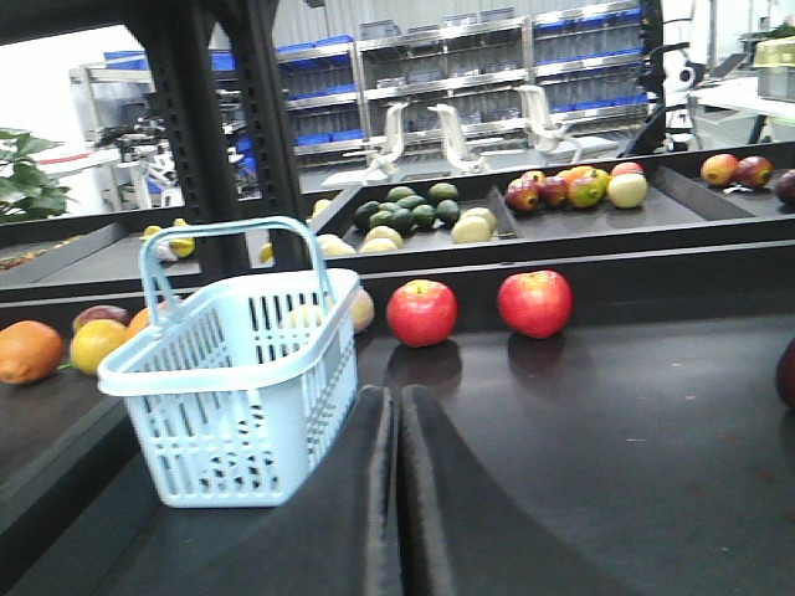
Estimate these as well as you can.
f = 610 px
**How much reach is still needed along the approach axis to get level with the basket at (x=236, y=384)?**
about 33.1 cm

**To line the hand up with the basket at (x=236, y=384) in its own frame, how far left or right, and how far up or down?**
left by 12.4 cm and down by 18.4 cm

